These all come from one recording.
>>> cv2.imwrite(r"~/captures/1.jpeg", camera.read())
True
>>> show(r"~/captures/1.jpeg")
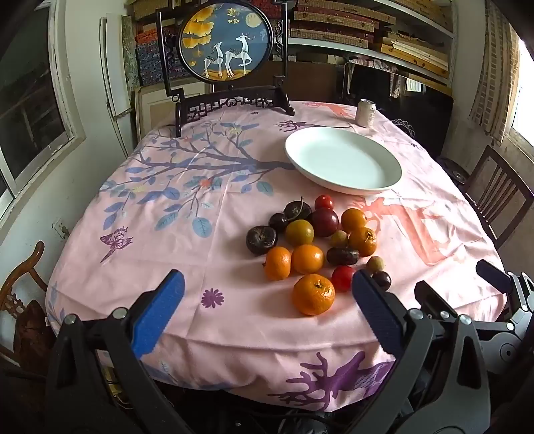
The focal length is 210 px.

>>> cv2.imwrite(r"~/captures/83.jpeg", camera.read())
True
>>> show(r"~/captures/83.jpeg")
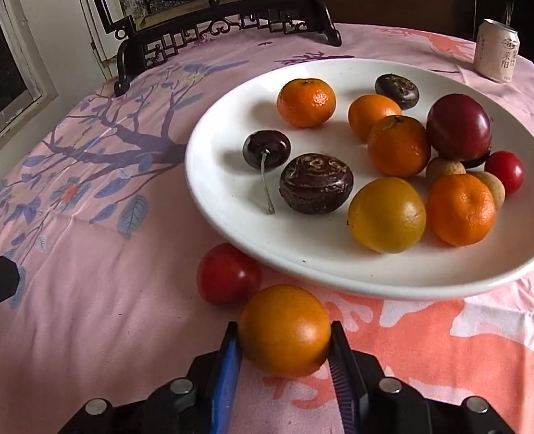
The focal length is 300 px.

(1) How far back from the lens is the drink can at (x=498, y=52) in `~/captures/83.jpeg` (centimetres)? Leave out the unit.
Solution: 26.4
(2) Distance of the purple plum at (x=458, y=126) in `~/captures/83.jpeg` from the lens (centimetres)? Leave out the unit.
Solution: 13.0
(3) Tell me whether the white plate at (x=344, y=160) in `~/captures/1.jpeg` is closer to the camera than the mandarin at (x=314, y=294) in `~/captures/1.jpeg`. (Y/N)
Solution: N
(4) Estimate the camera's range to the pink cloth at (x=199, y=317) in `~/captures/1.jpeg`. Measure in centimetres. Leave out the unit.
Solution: 19.2
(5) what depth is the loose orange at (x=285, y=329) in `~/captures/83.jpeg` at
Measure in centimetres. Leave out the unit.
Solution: 9.8
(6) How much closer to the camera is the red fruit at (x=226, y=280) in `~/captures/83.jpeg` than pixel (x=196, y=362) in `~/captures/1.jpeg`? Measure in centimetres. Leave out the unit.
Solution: 2.6
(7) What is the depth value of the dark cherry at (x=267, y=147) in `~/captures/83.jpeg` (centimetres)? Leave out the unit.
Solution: 18.3
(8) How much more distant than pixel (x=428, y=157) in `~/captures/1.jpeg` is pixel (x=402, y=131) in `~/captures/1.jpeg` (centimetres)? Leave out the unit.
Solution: 11.4
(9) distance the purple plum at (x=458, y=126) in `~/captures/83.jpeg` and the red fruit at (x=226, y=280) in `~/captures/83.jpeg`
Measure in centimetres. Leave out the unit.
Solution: 14.3
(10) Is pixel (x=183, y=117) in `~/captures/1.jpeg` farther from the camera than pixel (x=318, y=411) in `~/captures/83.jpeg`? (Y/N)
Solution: Y
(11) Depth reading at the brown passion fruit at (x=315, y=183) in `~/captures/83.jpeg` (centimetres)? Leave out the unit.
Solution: 15.1
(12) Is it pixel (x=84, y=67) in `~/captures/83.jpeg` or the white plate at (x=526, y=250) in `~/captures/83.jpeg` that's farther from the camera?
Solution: pixel (x=84, y=67) in `~/captures/83.jpeg`
